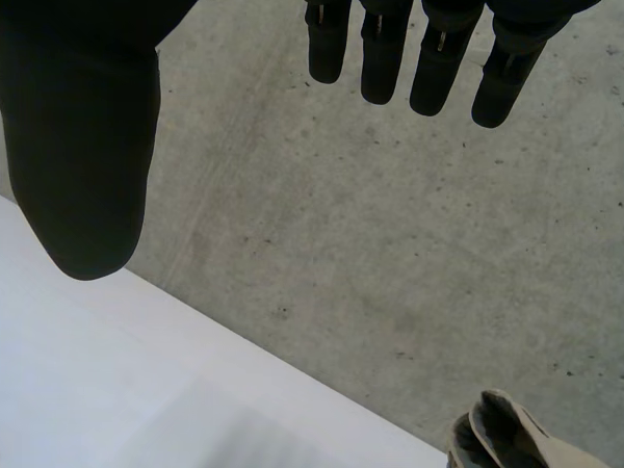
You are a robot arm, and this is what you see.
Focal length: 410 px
Estimate how far from the lens the point at (233, 8) is. (in inches)
Answer:
26.5 inches
Quick one: depth of the point at (254, 104) in inches?
Answer:
26.7 inches
What's the camera's distance to the point at (573, 203) in inches?
Answer:
23.9 inches
